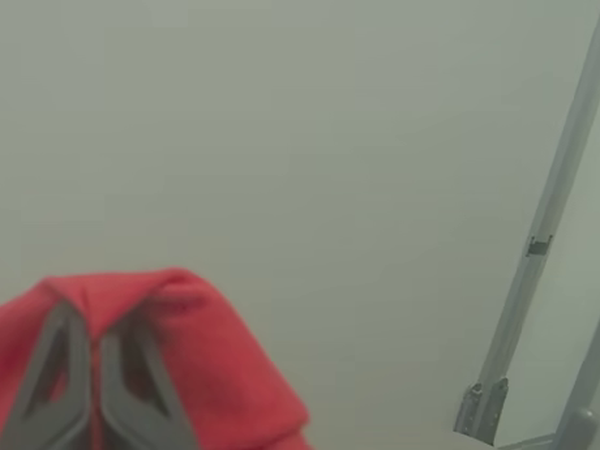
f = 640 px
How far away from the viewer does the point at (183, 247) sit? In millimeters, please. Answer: Its depth is about 750mm.
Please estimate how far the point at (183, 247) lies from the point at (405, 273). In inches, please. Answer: The distance is about 15.2in.
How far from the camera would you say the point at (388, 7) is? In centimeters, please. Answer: Roughly 84.9cm.
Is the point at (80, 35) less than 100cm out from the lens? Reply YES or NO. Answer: YES
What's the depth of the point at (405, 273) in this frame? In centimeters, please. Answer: Looks like 101.4cm.
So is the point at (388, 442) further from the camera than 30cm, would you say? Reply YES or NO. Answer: YES
